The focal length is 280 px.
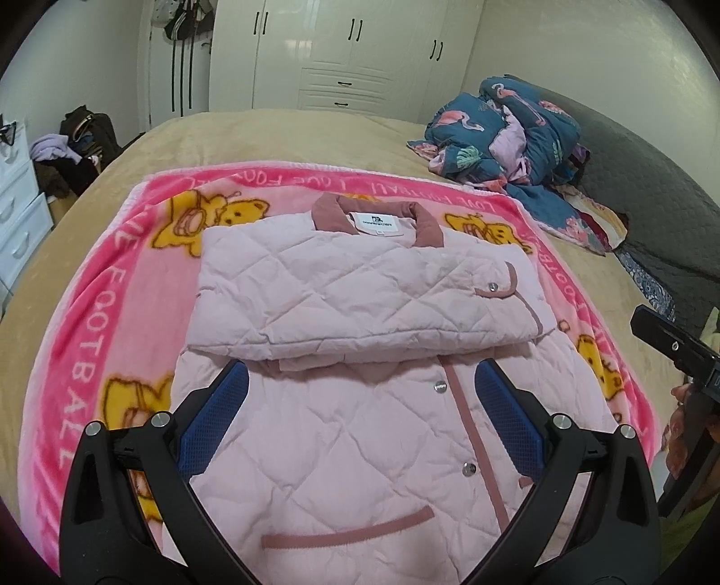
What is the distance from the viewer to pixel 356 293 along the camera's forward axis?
11.26 inches

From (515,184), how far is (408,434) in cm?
99.8

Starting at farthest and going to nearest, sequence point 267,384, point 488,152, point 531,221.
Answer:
point 488,152 > point 531,221 > point 267,384

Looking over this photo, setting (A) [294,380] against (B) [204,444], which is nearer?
(B) [204,444]

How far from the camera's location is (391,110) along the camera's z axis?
7.445 ft

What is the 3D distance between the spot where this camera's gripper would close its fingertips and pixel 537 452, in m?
0.091

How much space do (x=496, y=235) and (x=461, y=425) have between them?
0.486 m

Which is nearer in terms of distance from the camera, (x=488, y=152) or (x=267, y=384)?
(x=267, y=384)

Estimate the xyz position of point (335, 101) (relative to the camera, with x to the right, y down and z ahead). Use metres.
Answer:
(-0.223, -1.658, 2.087)

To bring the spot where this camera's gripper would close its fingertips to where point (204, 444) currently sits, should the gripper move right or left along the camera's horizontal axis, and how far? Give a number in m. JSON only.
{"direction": "left", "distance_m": 0.049}

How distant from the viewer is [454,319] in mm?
291

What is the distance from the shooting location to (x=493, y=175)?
2.618 ft

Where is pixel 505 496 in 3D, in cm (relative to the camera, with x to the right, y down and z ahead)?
(14.4, 20.7, 18.6)

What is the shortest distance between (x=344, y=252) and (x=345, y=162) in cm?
56.0

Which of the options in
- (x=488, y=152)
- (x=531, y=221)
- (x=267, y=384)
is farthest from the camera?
(x=488, y=152)

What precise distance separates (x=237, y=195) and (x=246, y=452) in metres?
0.478

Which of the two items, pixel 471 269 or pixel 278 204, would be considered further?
pixel 278 204

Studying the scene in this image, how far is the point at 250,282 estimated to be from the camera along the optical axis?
0.279 m

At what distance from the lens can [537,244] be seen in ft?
2.016

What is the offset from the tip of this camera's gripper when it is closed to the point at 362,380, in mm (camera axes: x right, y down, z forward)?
(3, 61, 140)

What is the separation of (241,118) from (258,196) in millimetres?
897

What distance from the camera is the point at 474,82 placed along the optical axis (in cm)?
200.8

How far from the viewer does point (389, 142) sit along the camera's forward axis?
3.448 ft

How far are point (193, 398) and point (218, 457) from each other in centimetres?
16.1

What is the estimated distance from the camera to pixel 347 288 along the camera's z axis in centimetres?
29.0

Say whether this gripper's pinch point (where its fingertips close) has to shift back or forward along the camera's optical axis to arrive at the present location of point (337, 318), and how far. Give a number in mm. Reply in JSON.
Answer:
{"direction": "forward", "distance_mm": 131}

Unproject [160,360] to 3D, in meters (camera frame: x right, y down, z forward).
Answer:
(-0.228, 0.085, 0.248)
